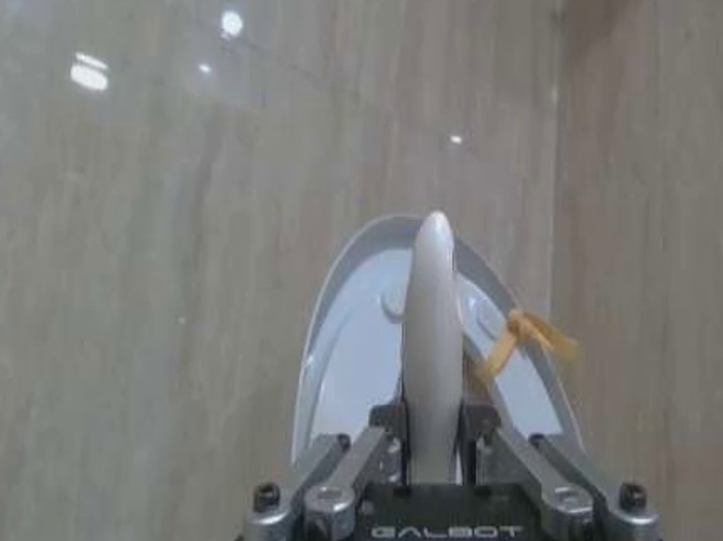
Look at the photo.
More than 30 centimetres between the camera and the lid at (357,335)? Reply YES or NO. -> YES.
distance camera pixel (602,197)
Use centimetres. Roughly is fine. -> 106 centimetres.
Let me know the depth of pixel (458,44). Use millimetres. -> 1056 millimetres.
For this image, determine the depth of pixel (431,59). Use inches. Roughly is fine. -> 40 inches.
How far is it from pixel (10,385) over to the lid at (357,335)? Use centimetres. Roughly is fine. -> 42 centimetres.
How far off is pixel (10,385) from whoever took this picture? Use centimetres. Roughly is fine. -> 67 centimetres.
